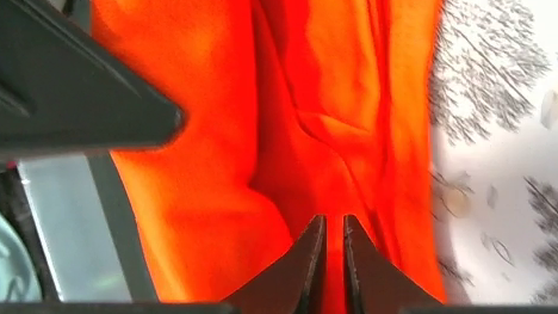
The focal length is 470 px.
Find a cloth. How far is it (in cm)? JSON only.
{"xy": [278, 6], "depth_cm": 16.4}
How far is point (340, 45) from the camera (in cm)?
15.8
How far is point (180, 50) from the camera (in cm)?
12.9
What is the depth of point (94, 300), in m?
0.592
